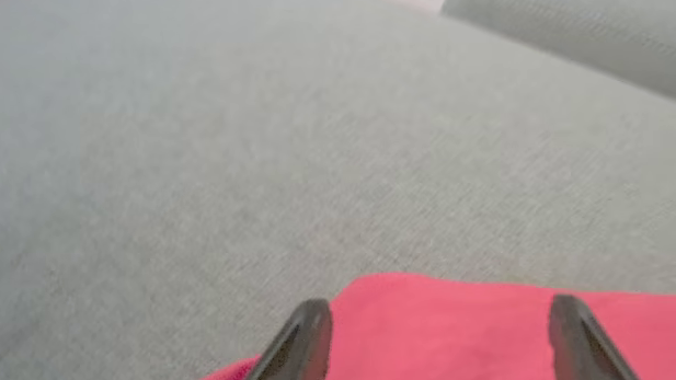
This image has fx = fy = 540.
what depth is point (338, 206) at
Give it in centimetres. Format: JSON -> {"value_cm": 26.4}
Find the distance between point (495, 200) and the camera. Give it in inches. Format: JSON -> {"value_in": 10.0}
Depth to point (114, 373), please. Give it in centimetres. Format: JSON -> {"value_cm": 21.9}
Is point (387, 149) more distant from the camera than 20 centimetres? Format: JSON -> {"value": true}
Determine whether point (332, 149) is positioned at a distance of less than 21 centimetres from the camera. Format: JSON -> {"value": false}
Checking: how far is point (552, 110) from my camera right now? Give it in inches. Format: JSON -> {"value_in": 12.4}
